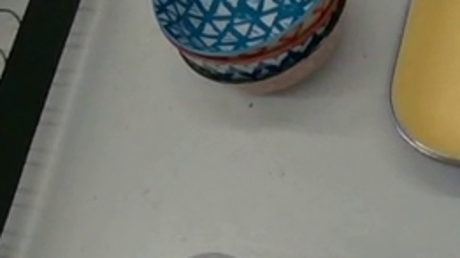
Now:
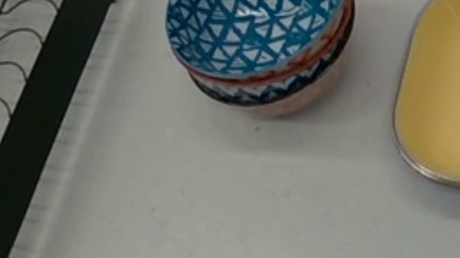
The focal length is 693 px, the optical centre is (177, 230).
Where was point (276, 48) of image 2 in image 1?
[268, 21]
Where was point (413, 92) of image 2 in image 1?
[410, 65]
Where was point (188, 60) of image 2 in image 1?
[177, 37]
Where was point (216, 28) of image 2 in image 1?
[206, 2]
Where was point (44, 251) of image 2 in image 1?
[37, 236]
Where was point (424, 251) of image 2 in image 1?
[423, 230]
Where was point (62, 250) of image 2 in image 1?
[54, 234]
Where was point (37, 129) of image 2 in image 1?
[25, 110]
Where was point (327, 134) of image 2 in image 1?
[322, 109]
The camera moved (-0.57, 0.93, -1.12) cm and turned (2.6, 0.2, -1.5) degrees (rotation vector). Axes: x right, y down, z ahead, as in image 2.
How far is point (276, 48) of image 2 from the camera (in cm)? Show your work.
Match in image 1: (268, 21)
Lens distortion: small
Corrected for the turn = (268, 21) rotated by (-2.6, -0.2, 1.5) degrees = (269, 57)
Disparity in y = 57 - 48 = 9 px, too small to triangulate
Depth by eye ~ 46.2 cm
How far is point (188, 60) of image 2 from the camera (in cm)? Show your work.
Match in image 1: (177, 37)
Lens distortion: small
Corrected for the turn = (177, 37) rotated by (-2.6, -0.2, 1.5) degrees = (179, 71)
Disparity in y = 71 - 60 = 11 px
Pixels from centre = 71 - 230 = -159 px
Depth = (focal length * move down - pixels from centre * move ahead) / disparity = (693 * 0.93 - (-159) * (-1.12)) / 11 = (644.49 - 178.08) / 11 = 466.41 / 11 = 42.4 cm
